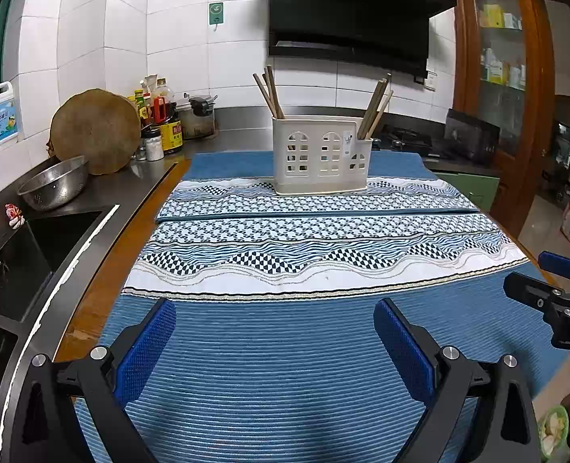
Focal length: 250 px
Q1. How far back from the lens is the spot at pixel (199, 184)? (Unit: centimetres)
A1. 51.4 centimeters

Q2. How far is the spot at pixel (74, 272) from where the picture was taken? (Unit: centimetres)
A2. 28.6 centimeters

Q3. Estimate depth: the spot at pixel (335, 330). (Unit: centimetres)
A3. 22.8 centimeters

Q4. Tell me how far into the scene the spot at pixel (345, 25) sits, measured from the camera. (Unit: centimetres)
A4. 86.9 centimeters

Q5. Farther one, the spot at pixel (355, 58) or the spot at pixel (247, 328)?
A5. the spot at pixel (355, 58)

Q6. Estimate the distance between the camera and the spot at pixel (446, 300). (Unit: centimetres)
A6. 25.1 centimeters

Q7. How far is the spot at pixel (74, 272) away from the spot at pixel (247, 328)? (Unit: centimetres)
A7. 30.8 centimeters

